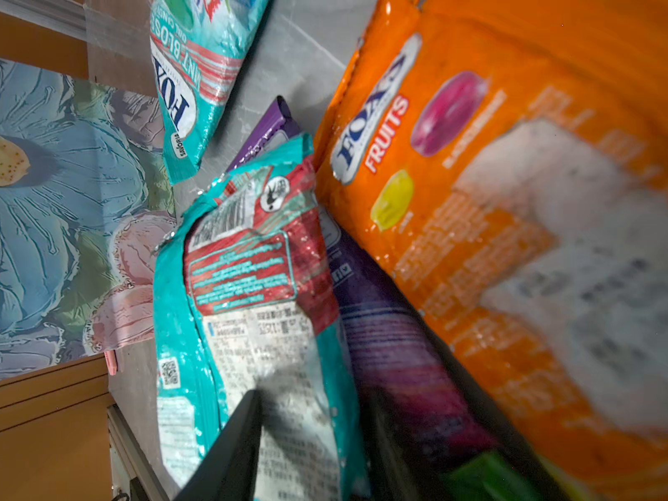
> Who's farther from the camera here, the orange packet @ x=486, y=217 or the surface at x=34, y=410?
surface at x=34, y=410
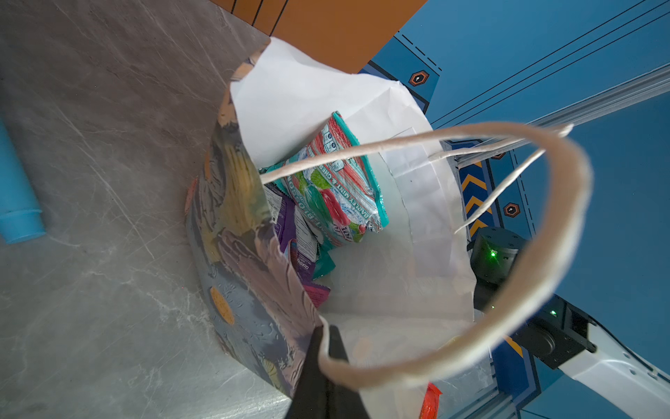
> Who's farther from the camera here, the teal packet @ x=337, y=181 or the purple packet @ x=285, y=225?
purple packet
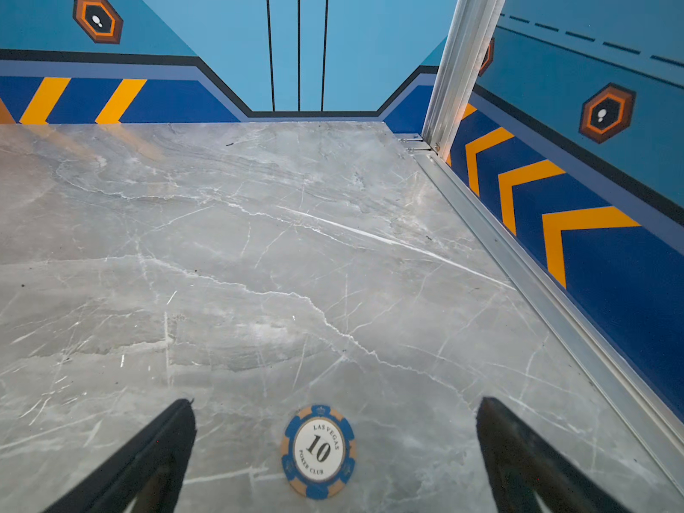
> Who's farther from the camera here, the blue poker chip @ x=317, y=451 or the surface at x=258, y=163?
surface at x=258, y=163
